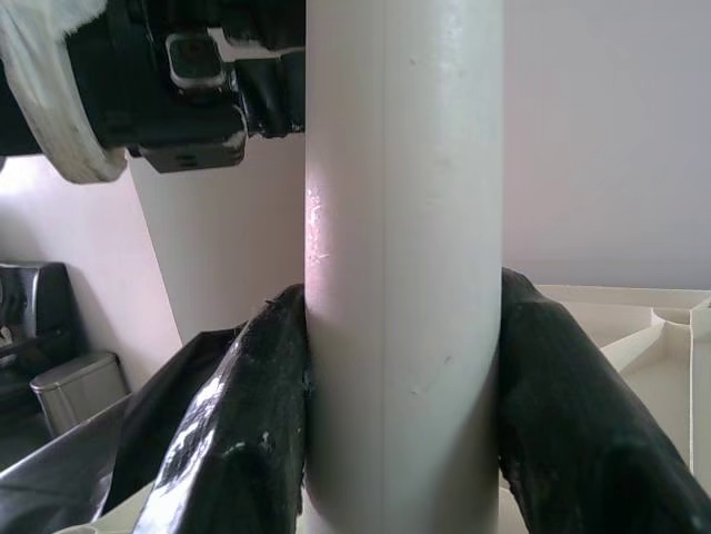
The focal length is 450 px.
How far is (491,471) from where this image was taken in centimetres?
7.2

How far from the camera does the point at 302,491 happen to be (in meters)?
0.077

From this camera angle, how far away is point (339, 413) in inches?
2.78

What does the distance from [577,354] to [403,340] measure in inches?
0.94

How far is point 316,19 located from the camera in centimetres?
7.0

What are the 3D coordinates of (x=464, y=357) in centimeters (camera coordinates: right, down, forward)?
(1.7, 1.4, 6.7)

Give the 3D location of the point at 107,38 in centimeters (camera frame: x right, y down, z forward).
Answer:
(-5.6, -5.1, 10.3)

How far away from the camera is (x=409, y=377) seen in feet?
0.216

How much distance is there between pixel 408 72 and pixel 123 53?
0.253 ft

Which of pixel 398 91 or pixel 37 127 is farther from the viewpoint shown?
pixel 37 127

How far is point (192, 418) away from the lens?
61mm

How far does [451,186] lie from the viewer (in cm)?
6.6

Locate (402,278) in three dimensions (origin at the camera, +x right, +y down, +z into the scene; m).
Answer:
(0.007, 0.003, 0.066)

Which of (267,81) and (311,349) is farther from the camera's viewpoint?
(267,81)

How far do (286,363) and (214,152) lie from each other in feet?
0.282

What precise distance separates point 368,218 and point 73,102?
8.4 cm

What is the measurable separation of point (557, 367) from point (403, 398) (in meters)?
0.022

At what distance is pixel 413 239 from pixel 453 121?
18 millimetres

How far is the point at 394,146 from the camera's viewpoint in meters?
0.065

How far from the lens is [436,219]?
6.5 cm
